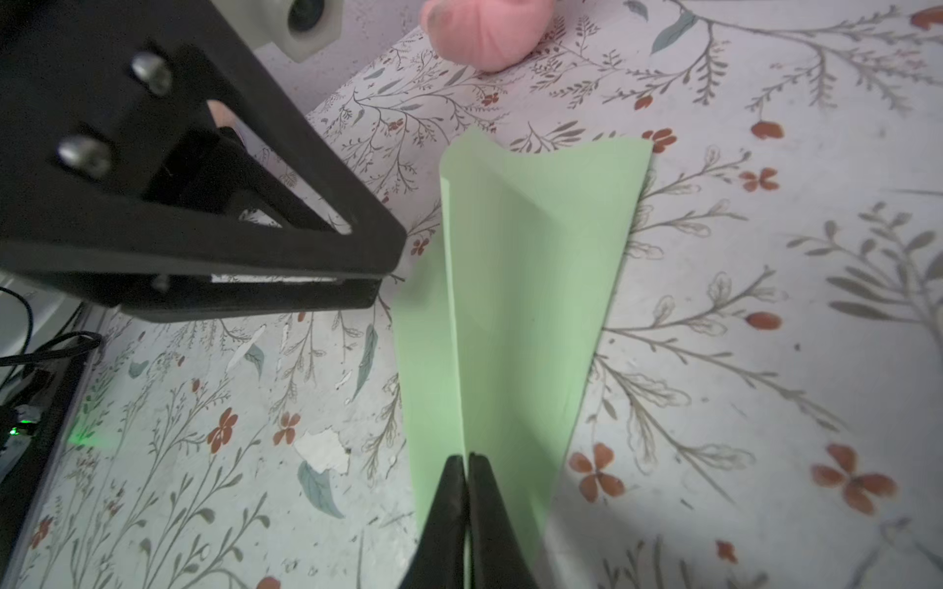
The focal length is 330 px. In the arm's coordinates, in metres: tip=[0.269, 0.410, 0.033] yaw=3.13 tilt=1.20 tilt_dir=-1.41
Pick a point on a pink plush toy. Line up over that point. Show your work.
Pink plush toy: pixel (483, 33)
Where the gripper would land: (484, 484)
Gap right in the image ≈ 0.027 m
Gap up in the image ≈ 0.245 m
Image right, in the arm's axes = (cos(yaw), sin(yaw)) = (cos(3.13), sin(3.13)) = (-1.000, 0.012)
Image up, in the arm's axes = (-sin(yaw), cos(yaw)) = (-0.012, -1.000)
Move = gap right × image right + gap up × image up = 0.027 × (-1.000, 0.012) + 0.245 × (-0.012, -1.000) = (-0.030, -0.245) m
Target = tip + move = (0.269, 0.410) + (-0.030, -0.245) = (0.239, 0.165) m
Length of the move = √((-0.030)² + (-0.245)²) = 0.247 m
Lined up before moving (within 0.02 m)? 0.247 ≥ 0.02, so no
